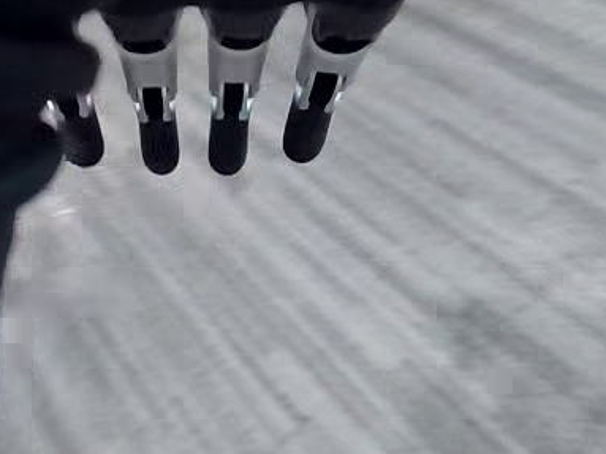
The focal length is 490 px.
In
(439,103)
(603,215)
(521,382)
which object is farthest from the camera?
(439,103)

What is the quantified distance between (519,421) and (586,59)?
0.44 m

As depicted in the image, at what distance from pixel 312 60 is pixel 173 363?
0.47 metres

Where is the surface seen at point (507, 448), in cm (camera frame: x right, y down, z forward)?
(17.9, 19.8, 46.1)

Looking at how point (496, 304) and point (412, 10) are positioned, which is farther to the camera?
point (412, 10)

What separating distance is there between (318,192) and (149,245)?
220mm

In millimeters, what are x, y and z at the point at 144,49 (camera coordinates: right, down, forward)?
(-45, -50, 139)

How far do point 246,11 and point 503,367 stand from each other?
486mm

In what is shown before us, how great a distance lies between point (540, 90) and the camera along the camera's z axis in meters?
0.65

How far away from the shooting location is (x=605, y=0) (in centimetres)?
70.7

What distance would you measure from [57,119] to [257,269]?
439 mm

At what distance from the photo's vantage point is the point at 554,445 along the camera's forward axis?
18.11 inches

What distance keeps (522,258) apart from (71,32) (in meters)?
0.54

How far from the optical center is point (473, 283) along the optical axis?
0.54m

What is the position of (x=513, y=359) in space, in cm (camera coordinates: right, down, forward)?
(19.5, 12.7, 49.7)

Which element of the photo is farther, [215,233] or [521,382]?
[215,233]

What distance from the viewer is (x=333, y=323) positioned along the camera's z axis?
0.53 m

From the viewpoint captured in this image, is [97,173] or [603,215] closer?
[603,215]

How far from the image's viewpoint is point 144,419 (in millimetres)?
509

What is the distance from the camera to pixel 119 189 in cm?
65.0

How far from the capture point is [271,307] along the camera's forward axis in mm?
548

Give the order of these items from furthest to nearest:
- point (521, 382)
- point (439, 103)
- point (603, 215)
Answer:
point (439, 103) → point (603, 215) → point (521, 382)

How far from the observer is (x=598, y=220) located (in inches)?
21.89
